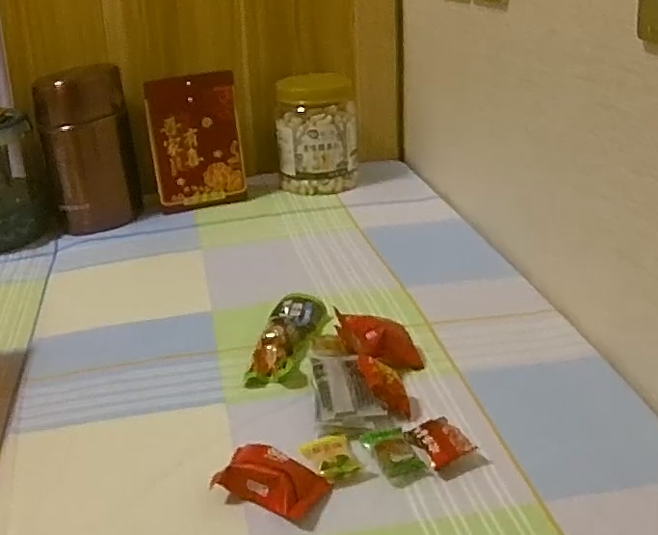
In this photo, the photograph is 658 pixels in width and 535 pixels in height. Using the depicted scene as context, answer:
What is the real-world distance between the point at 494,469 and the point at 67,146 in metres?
0.611

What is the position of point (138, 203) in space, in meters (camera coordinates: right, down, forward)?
(-0.232, -0.084, 0.868)

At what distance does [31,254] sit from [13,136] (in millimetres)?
143

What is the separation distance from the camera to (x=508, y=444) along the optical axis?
0.451m

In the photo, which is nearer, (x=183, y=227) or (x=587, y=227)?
(x=587, y=227)

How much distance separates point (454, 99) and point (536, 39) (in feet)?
0.678

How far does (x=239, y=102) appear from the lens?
0.920 m

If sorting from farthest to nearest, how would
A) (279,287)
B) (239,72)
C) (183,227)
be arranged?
(239,72) > (183,227) > (279,287)

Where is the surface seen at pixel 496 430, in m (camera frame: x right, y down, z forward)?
(0.112, 0.106, 0.463)

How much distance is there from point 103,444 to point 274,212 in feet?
1.392

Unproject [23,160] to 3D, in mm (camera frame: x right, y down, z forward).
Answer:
(-357, -140, 800)

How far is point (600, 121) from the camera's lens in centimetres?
51.6

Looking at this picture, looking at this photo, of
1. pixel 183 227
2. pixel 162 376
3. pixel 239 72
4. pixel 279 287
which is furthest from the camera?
pixel 239 72

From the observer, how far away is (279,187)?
92.5cm

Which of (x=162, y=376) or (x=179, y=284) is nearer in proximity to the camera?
(x=162, y=376)

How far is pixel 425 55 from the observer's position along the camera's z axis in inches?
34.23

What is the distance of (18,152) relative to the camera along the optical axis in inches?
31.17

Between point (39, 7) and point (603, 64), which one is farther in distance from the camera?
point (39, 7)

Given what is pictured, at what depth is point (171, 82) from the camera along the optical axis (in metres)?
0.797

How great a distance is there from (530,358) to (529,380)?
0.033 metres

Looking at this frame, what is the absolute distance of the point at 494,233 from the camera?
736 mm

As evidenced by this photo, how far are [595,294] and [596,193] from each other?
82mm

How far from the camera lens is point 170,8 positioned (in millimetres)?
852
